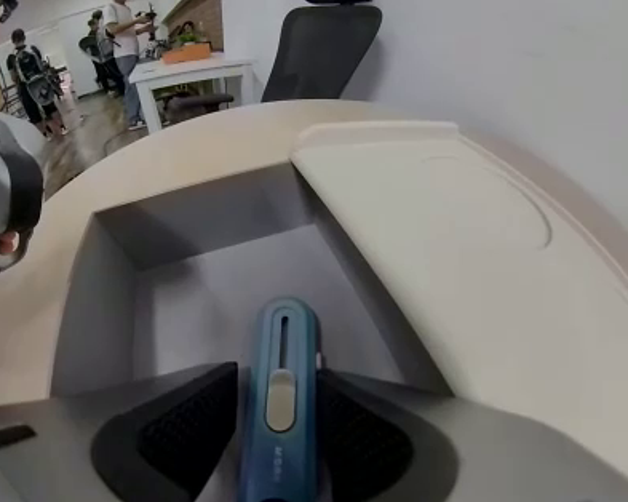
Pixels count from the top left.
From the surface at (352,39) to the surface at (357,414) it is 38.4 in.
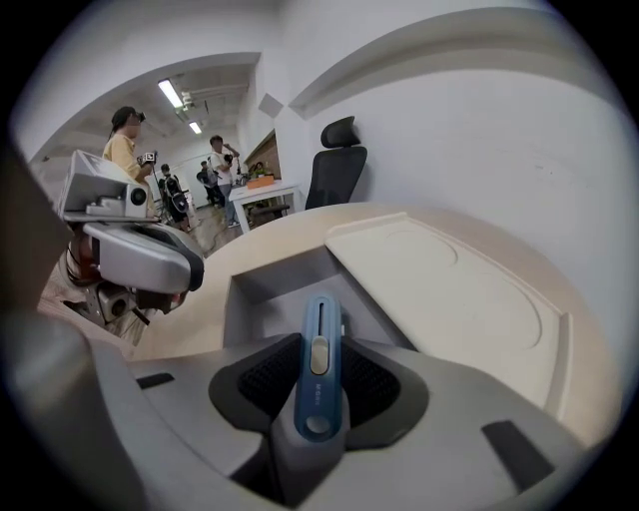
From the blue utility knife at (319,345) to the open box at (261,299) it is 5.5 in.
